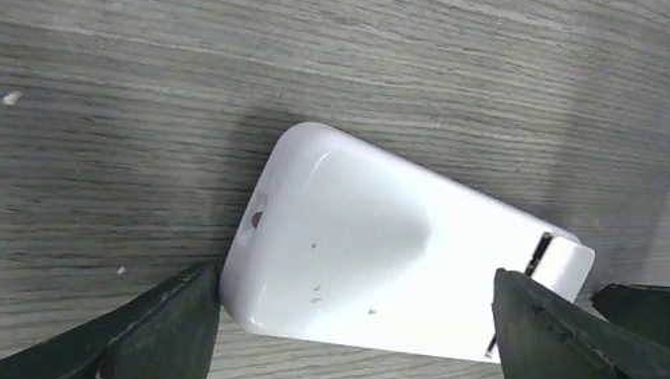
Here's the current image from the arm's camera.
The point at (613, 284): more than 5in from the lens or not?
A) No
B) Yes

B

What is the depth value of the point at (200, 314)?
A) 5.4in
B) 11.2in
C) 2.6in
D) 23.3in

A

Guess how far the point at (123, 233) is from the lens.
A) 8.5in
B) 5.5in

B

